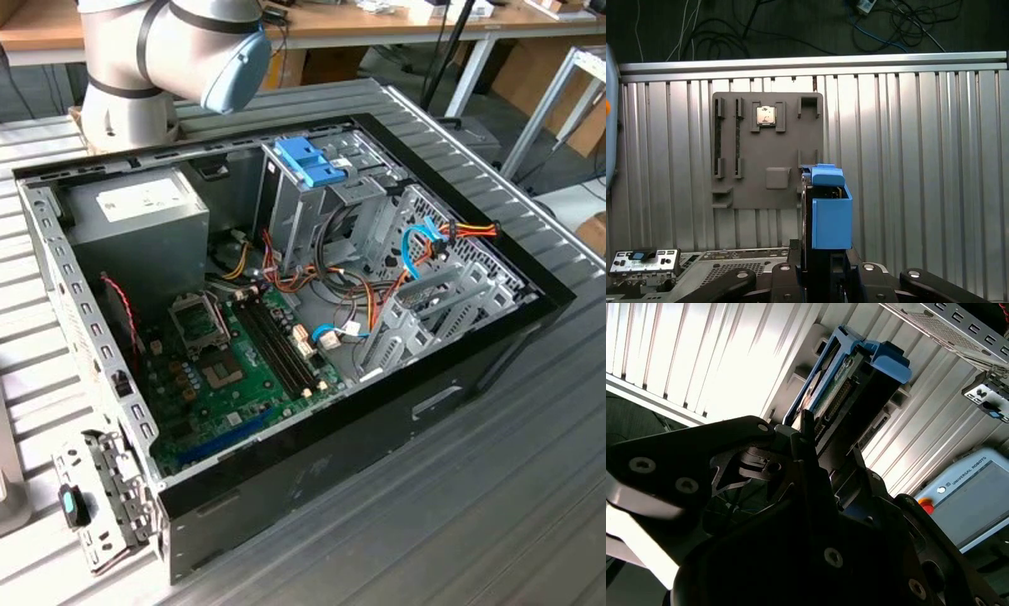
How much farther point (942, 441) is than point (647, 486) from the camera: 44 cm.
Out of point (984, 500) and point (805, 427), the one further from the camera is point (984, 500).
From point (886, 493) to point (647, 486) it is 10 cm.
